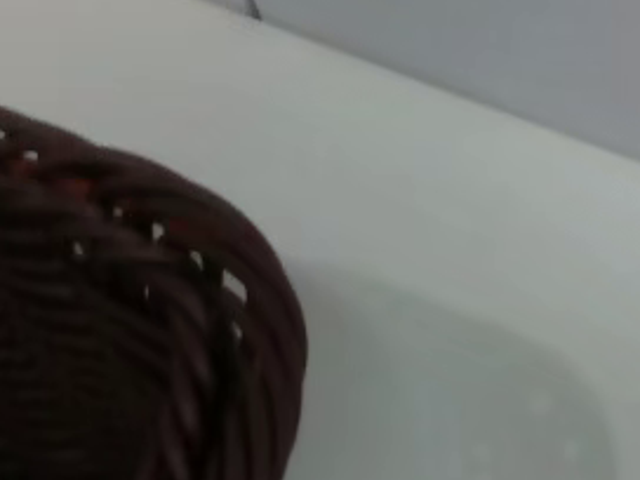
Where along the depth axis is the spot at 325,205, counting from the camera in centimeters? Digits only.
40.2
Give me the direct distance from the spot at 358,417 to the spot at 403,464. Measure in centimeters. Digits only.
1.9
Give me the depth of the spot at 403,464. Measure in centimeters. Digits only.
35.5
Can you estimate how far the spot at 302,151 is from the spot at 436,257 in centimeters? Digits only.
5.4
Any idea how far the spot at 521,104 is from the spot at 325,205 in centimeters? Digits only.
6.2
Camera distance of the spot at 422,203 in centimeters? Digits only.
39.5
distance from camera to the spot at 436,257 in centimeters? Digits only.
38.5
